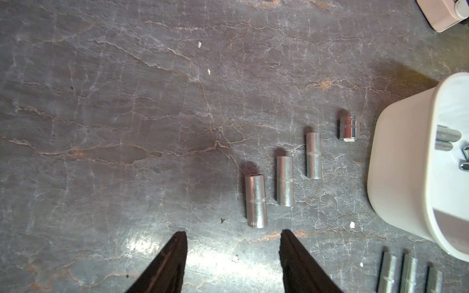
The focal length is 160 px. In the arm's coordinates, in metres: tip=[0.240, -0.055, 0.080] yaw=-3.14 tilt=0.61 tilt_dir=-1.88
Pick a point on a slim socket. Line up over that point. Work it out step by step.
Slim socket: pixel (313, 136)
Where the gripper would land: (217, 207)
Gap right in the image ~ 0.103 m
Gap up in the image ~ 0.068 m
Image right, in the arm's axes = (cos(yaw), sin(yaw)) = (cos(-3.14), sin(-3.14)) = (-1.000, -0.002)
Image up, in the arm's axes = (-sin(yaw), cos(yaw)) = (0.002, -1.000)
Move = gap right * image right + gap up * image up = 0.103 * (-1.000, -0.002) + 0.068 * (0.002, -1.000) = (-0.103, -0.068) m
Goal = tip + move = (0.240, -0.055) + (-0.103, -0.068) = (0.137, -0.123) m
Distance to move = sqrt((-0.103)**2 + (-0.068)**2) = 0.123 m
Already lined up (within 0.02 m)? 0.123 >= 0.02, so no
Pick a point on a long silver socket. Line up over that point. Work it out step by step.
Long silver socket: pixel (256, 204)
Where the gripper would land: (217, 207)
Gap right in the image ~ 0.035 m
Gap up in the image ~ 0.004 m
Image right, in the arm's axes = (cos(yaw), sin(yaw)) = (cos(-3.14), sin(-3.14)) = (-1.000, -0.002)
Image up, in the arm's axes = (-sin(yaw), cos(yaw)) = (0.002, -1.000)
Move = gap right * image right + gap up * image up = 0.035 * (-1.000, -0.002) + 0.004 * (0.002, -1.000) = (-0.035, -0.004) m
Goal = tip + move = (0.240, -0.055) + (-0.035, -0.004) = (0.205, -0.059) m
Distance to move = sqrt((-0.035)**2 + (-0.004)**2) = 0.035 m
Already lined up (within 0.02 m)? 0.035 >= 0.02, so no
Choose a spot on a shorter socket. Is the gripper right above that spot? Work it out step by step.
Shorter socket: pixel (388, 266)
Where the gripper would land: (217, 207)
Gap right in the image ~ 0.199 m
Gap up in the image ~ -0.070 m
Image right, in the arm's axes = (cos(yaw), sin(yaw)) = (cos(-3.14), sin(-3.14)) = (-1.000, -0.002)
Image up, in the arm's axes = (-sin(yaw), cos(yaw)) = (0.002, -1.000)
Move = gap right * image right + gap up * image up = 0.199 * (-1.000, -0.002) + (-0.070) * (0.002, -1.000) = (-0.199, 0.070) m
Goal = tip + move = (0.240, -0.055) + (-0.199, 0.070) = (0.041, 0.015) m
Distance to move = sqrt((-0.199)**2 + 0.070**2) = 0.211 m
Lined up (within 0.02 m)? 0.211 >= 0.02, so no
